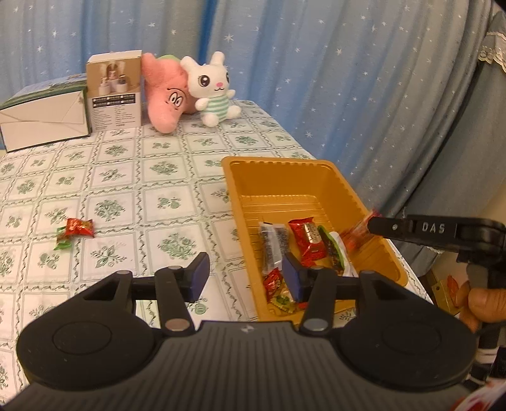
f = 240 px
Of the red snack packet at (310, 243) and the pink plush at (169, 99), the one in front from the camera's view is the red snack packet.
From the image, the width of the red snack packet at (310, 243) is estimated at 3.7 cm.
The distance separating the red snack packet at (310, 243) and the white bunny plush at (208, 80) is roughly 43.2 cm.
